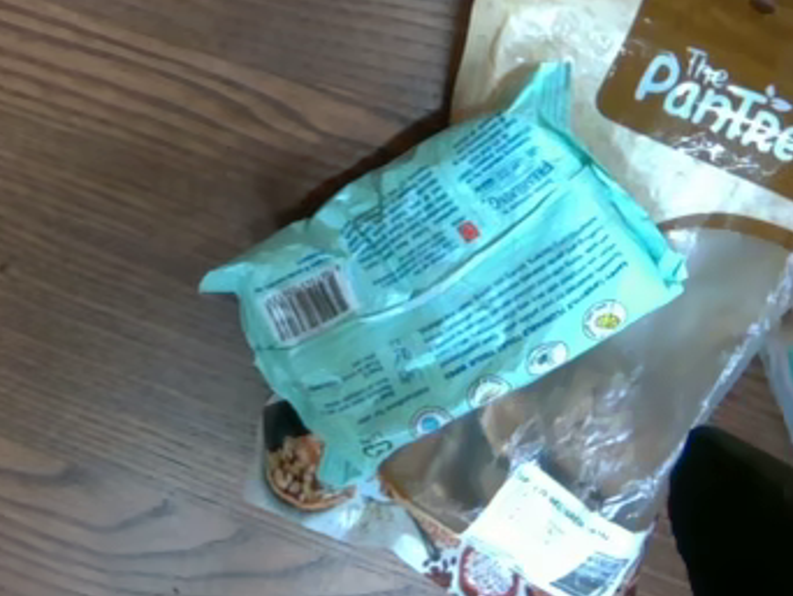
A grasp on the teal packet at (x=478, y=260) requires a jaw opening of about 7.4 cm.
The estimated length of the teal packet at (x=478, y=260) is 11.5 cm.
